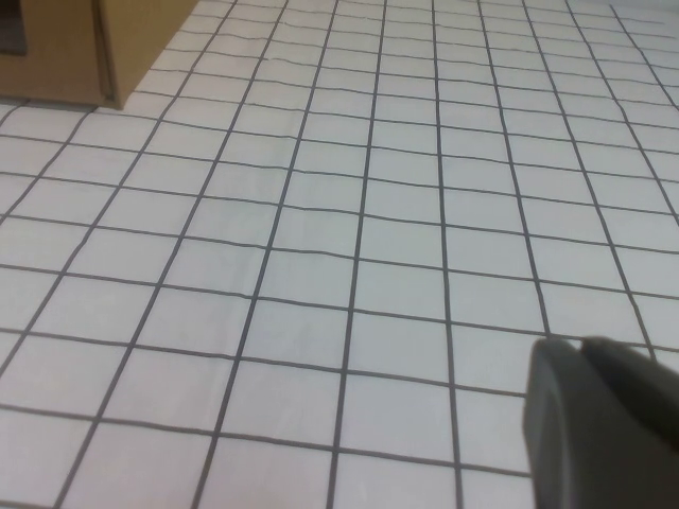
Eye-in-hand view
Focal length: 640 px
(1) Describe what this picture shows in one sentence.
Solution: A white surface with dark grid lines fills the view, with part of a brown box-like object at the upper left and a blurry dark gripper part at the lower right.
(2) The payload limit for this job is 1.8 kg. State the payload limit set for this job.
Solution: The payload limit for this job is 1.8 kg.
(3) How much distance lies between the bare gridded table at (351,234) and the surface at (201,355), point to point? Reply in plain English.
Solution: The distance is about 115 mm.
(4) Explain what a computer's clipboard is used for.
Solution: A clipboard temporarily stores copied or cut data so that it can be pasted elsewhere.
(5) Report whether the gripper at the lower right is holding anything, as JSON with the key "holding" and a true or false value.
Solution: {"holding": false}
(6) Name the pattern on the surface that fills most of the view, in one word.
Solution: Grid
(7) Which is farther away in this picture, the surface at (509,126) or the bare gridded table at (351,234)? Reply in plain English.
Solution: Farther: the surface at (509,126)
